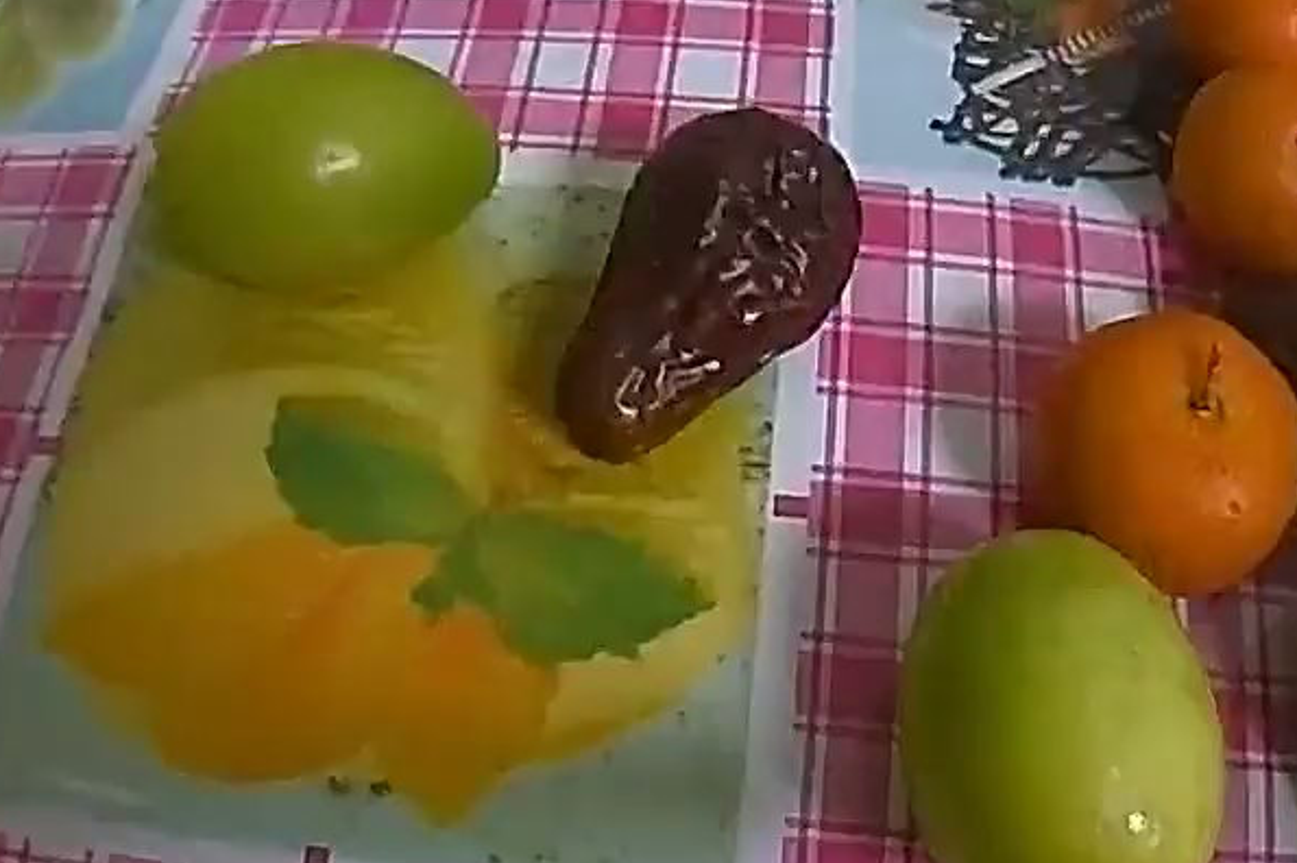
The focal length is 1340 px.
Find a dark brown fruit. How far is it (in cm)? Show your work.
Position in the image: (729, 253)
Endpoints: (653, 447), (784, 117)
Size in the image = sqrt((784 - 653)^2 + (447 - 117)^2) = 355 px
Actual size ≈ 5.3 cm
Distance from the camera = focal length * actual size / size in the image = 1340 * 5.3 / 355 = 20.0 cm
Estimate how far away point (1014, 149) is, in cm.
22.0
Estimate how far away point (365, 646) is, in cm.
18.8
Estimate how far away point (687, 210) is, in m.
0.182
